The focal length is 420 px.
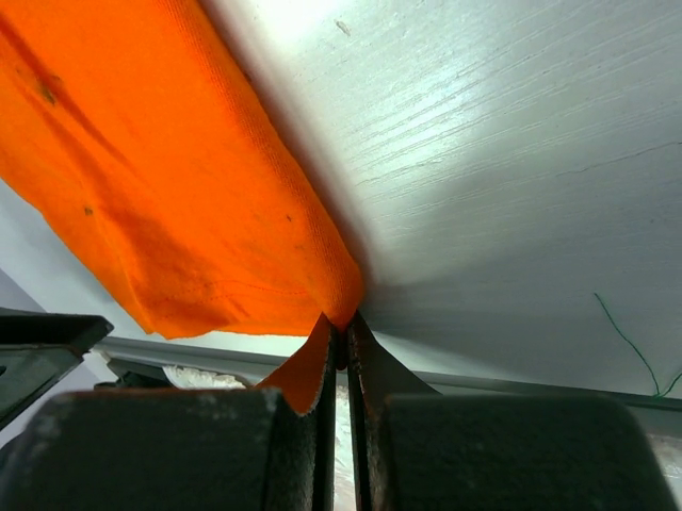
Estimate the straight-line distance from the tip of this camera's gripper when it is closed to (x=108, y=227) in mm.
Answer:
104

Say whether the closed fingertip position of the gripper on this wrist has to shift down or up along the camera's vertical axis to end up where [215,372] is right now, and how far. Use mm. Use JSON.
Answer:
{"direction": "down", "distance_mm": 53}

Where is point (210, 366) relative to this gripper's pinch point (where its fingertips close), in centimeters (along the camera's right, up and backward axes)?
(-8.9, -5.0, -12.2)

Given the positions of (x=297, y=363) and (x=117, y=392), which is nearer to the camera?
(x=117, y=392)

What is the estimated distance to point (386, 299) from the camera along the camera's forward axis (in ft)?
0.428

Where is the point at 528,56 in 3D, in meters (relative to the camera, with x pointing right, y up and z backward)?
(0.029, 0.033, -0.068)

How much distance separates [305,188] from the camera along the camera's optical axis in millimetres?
110

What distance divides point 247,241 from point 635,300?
0.345ft

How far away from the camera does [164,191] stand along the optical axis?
0.477 feet

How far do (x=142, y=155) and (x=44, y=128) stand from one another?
5.4 centimetres

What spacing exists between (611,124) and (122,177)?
15.5 cm

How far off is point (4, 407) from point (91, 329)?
6.1cm

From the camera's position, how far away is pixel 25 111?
16.1 cm

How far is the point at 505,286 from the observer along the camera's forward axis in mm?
102

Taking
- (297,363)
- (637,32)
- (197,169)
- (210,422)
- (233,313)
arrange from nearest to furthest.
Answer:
(210,422), (637,32), (297,363), (197,169), (233,313)

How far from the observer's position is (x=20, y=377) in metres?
0.216

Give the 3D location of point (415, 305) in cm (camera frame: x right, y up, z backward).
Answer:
(1.9, -1.3, -12.5)

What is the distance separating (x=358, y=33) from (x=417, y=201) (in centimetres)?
3.8

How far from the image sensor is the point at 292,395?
0.079 meters

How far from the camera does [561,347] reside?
0.105 metres

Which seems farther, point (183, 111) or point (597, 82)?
point (183, 111)

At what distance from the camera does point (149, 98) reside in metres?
0.117

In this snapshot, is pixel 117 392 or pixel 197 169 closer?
pixel 117 392

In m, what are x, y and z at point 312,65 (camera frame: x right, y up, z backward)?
(-0.008, 0.043, -0.090)

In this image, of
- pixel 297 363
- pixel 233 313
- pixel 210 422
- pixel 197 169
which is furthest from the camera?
pixel 233 313

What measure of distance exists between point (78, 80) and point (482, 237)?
0.437 ft

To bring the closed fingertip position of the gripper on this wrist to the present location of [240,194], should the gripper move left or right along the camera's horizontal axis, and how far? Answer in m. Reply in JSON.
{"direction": "left", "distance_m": 0.030}
